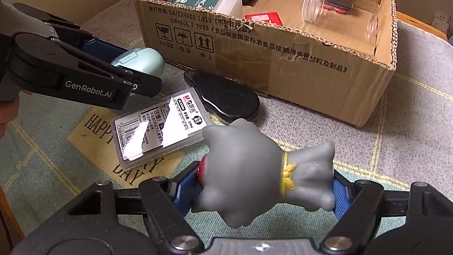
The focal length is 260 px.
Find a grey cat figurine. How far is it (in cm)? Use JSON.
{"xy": [247, 174], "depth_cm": 11.2}
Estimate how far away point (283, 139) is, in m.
0.23
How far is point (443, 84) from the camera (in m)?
0.30
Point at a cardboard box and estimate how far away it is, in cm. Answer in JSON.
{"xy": [322, 69], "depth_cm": 20.2}
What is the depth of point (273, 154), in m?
0.12
